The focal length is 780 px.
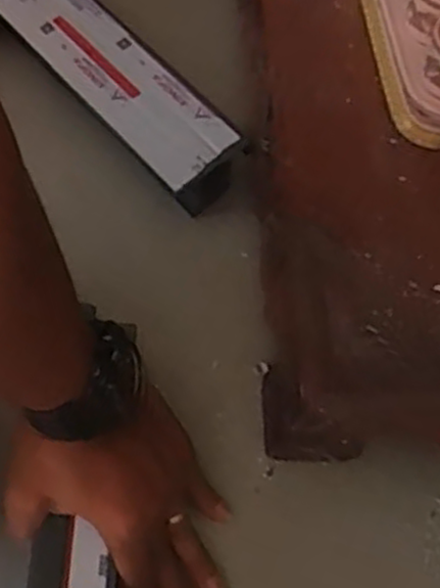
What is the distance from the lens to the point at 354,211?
509mm

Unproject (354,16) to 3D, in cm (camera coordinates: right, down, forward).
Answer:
(9.7, -20.3, 57.6)

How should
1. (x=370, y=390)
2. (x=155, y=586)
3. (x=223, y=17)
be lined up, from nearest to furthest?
1. (x=370, y=390)
2. (x=155, y=586)
3. (x=223, y=17)

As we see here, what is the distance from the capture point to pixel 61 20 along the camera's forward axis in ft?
2.106

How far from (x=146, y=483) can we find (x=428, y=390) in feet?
0.540

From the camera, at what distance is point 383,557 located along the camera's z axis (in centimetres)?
53.4

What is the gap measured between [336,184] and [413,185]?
47 millimetres

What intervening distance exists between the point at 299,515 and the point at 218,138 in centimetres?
27.7

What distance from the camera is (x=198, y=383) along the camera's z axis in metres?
0.568

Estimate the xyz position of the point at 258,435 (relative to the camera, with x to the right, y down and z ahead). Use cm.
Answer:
(2.5, 9.7, 55.5)

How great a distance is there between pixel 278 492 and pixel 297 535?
29 millimetres

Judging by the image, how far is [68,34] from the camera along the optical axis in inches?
25.13

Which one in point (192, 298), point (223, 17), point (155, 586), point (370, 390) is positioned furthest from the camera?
point (223, 17)

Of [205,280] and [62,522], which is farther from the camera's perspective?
[205,280]

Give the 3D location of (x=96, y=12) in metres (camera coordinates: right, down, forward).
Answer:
(-0.106, -0.244, 0.652)

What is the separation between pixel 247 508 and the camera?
53.6 centimetres

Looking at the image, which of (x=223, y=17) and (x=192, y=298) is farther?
(x=223, y=17)

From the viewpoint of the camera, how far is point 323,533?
21.09 inches

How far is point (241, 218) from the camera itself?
0.621 m

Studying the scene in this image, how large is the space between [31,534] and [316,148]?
310mm

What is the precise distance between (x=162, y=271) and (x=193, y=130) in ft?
0.367

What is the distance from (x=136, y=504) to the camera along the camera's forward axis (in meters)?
0.449

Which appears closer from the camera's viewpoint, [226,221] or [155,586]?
[155,586]
